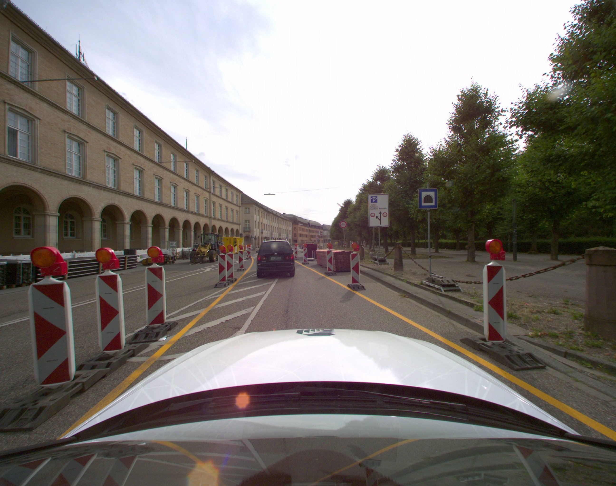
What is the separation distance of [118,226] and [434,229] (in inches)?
1375

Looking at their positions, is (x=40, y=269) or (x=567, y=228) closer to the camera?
(x=40, y=269)

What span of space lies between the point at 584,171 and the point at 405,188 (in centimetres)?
1128

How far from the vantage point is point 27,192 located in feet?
43.3

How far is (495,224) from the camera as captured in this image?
93.4 ft

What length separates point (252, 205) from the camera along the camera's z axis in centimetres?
6649

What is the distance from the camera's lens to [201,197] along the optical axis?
35.6m

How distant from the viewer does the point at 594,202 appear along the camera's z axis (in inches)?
311

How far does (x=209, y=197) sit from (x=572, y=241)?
4742cm

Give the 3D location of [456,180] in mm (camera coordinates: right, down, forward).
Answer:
(8079, -3360, 12875)

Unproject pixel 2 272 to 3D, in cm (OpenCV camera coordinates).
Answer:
(-1160, 114, 862)

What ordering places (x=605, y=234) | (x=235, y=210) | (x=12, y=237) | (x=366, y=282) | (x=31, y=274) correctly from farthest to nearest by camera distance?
(x=235, y=210) → (x=605, y=234) → (x=12, y=237) → (x=31, y=274) → (x=366, y=282)

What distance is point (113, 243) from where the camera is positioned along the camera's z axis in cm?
2270

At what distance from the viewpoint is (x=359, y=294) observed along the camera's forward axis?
681 cm

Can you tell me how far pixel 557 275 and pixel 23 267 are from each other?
20.9 meters

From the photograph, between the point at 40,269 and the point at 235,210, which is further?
the point at 235,210

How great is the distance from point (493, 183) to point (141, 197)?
27.8m

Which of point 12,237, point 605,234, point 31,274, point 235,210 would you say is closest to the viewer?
point 31,274

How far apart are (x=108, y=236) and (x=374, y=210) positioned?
24914 millimetres

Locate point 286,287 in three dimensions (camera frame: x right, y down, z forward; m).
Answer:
(-0.91, 1.59, 7.99)

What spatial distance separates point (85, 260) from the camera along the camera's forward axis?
1219cm

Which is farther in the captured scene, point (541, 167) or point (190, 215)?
point (190, 215)

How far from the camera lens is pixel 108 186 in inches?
720
